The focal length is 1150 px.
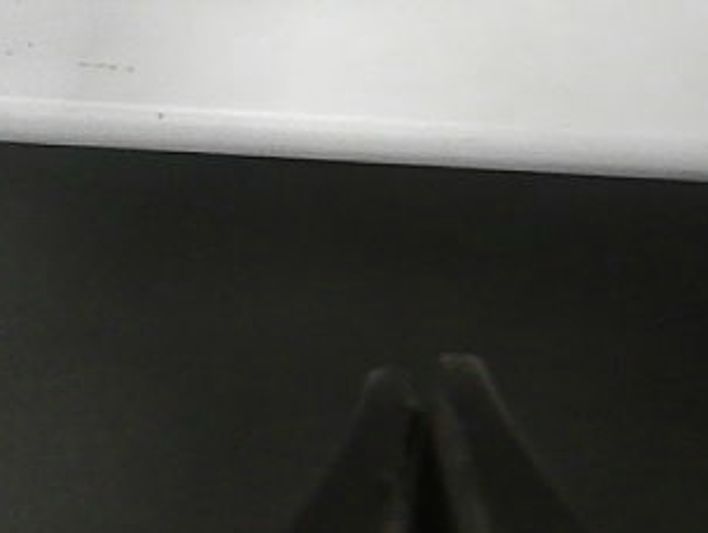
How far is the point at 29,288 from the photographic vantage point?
121.8cm

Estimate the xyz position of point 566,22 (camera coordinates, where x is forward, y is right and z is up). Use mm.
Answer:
(431, 82, 93)

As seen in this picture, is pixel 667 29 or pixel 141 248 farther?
pixel 141 248

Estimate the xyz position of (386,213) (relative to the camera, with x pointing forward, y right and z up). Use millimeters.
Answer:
(1206, 34, 55)

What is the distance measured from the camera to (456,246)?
3.908 feet

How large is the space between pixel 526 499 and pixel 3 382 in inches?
45.78

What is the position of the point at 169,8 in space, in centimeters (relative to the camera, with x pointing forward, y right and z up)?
(44.2, -7.2, 10.0)

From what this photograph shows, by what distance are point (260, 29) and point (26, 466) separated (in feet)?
2.695

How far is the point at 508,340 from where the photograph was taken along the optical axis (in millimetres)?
1153

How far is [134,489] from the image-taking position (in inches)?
44.92

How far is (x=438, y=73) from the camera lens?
1.397 feet

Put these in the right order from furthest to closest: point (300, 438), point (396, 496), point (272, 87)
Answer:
1. point (300, 438)
2. point (272, 87)
3. point (396, 496)

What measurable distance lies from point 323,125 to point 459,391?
0.322 m

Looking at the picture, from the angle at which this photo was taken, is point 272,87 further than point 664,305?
No

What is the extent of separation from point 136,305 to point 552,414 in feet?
1.418

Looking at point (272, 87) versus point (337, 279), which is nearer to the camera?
point (272, 87)

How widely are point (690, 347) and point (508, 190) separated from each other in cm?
23.5

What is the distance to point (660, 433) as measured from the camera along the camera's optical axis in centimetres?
110.8

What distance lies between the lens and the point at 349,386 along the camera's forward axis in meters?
1.155

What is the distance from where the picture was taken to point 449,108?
42.0 cm

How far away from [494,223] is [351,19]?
77.5 cm

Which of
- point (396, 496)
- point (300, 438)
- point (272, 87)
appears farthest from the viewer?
point (300, 438)

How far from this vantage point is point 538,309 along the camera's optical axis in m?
1.161
